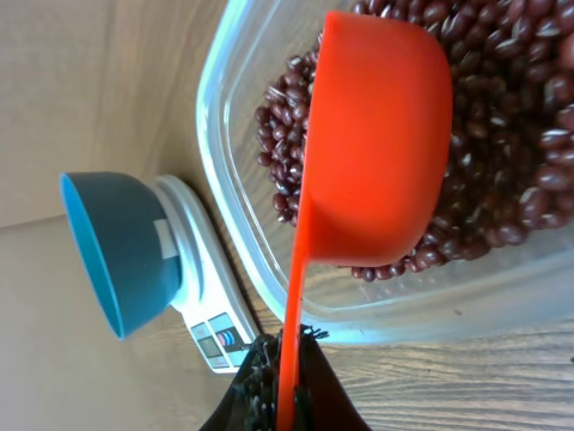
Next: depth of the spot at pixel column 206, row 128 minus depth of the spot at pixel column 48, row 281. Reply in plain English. Just about -0.858m.
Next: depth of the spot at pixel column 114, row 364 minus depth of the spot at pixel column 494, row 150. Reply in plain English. Just about 0.948m.
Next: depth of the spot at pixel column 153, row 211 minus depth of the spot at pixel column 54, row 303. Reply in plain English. Just about -0.673m.
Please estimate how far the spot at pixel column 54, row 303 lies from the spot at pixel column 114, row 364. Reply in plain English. Around 0.224m, point to point.
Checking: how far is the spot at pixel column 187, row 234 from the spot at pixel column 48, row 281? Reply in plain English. 0.869m
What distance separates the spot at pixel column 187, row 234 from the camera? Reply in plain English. 0.355m.
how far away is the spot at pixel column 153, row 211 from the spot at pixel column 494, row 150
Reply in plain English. Roughly 0.298m.
